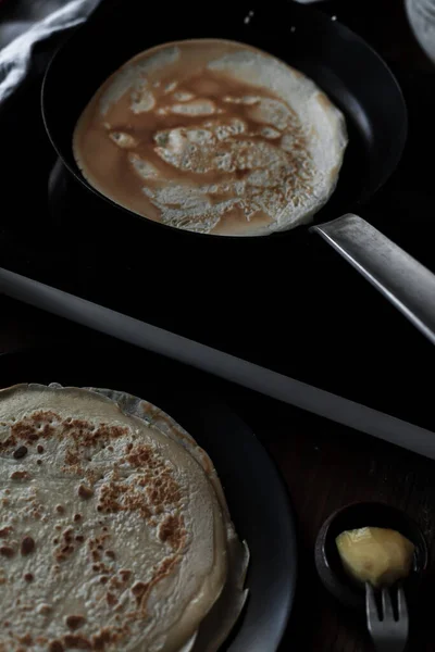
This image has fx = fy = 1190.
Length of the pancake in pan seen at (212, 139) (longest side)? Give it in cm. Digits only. 19.8
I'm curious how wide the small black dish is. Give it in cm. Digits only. 6.5
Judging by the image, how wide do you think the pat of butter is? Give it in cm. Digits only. 4.3
